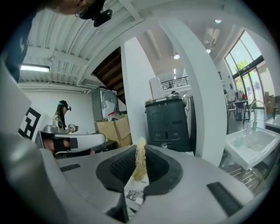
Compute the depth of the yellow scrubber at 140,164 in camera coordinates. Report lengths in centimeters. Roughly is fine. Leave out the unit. 10
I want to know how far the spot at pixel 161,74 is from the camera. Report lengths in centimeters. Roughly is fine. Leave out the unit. 466
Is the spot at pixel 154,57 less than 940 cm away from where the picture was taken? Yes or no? yes
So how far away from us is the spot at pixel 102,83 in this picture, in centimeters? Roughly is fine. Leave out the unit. 263
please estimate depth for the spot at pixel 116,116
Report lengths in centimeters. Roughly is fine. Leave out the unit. 122
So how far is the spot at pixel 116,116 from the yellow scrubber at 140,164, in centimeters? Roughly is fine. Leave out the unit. 122
